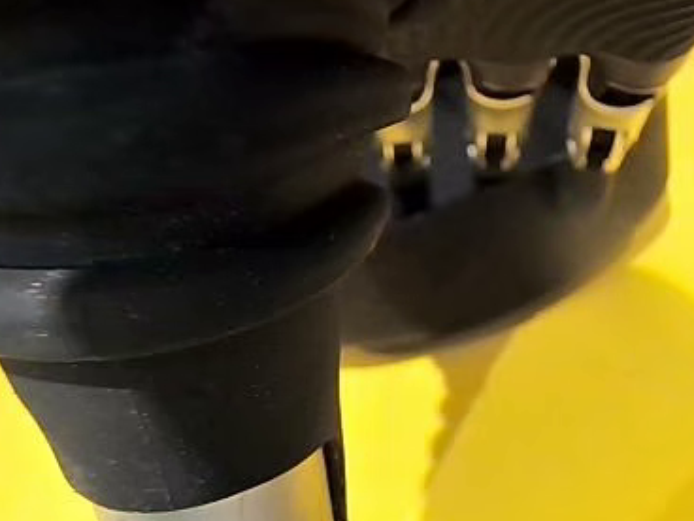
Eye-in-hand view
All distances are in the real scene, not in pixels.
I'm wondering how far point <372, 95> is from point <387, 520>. 4.8 inches.
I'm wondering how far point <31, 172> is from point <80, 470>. 1.4 inches.
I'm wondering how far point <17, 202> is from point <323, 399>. 1.5 inches.
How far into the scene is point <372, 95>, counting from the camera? 2.4 inches.
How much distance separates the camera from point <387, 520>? 5.8 inches.
